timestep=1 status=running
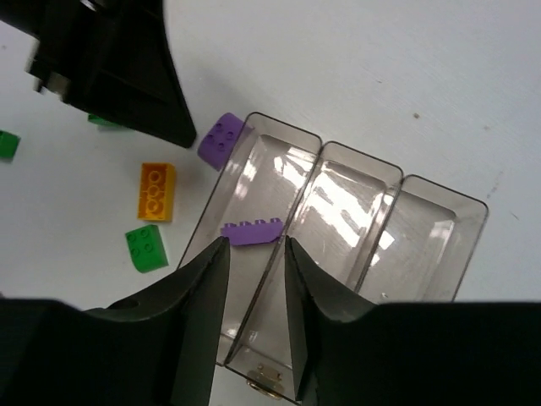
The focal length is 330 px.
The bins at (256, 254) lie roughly 21.9 cm from the fingertips.
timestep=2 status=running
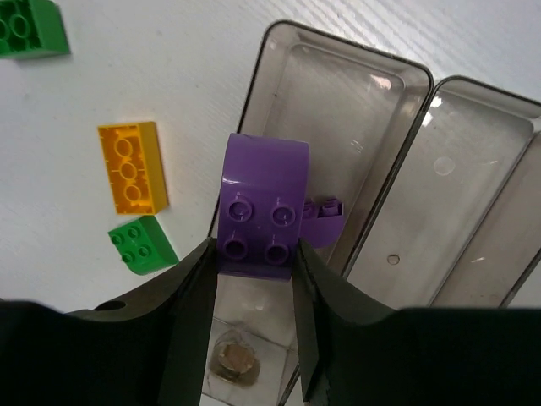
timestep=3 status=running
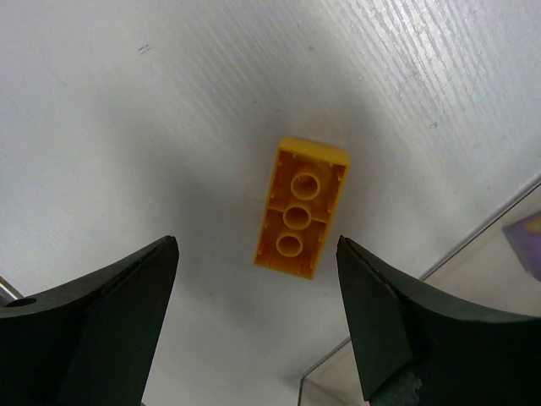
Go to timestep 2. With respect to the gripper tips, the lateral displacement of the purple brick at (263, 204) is 0.3 cm to the right.
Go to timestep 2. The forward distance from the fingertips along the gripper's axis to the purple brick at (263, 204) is 0.5 cm.
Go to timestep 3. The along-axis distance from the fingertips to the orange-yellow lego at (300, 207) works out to 1.4 cm.
